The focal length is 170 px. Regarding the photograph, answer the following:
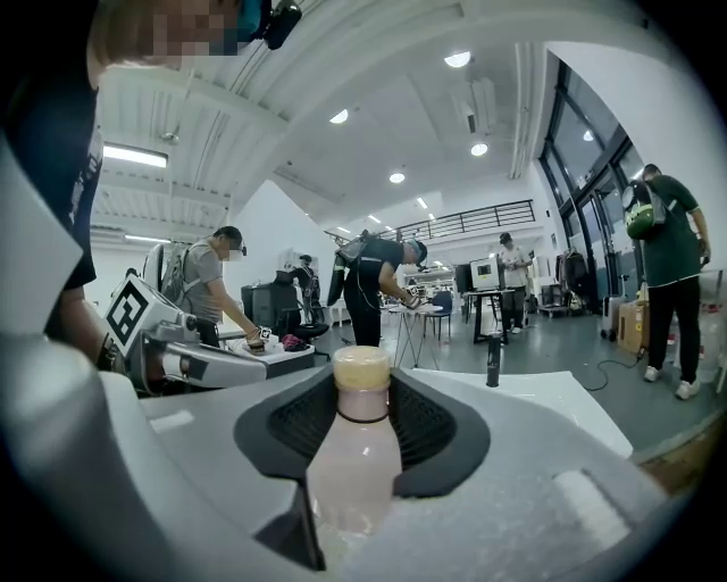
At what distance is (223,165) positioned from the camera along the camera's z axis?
1.568 meters

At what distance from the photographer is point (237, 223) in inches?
90.46

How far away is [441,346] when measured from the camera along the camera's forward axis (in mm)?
2279

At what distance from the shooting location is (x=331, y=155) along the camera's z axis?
184.18 inches

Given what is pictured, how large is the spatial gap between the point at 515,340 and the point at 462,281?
47.57 inches

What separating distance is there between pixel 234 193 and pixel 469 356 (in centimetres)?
387.4

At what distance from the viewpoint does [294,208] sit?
150.23 inches

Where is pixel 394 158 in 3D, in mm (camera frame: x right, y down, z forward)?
(1020, -4254, 4927)

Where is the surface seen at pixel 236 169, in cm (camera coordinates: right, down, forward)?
(-170.7, -155.5, 172.4)

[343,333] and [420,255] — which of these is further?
[343,333]

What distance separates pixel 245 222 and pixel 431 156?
18.872ft

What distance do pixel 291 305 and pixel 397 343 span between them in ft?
5.577

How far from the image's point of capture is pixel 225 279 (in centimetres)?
200.0

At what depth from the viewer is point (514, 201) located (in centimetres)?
418.5

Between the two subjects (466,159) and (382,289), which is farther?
(466,159)

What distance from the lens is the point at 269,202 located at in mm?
3098

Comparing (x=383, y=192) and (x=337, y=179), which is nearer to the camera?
(x=337, y=179)
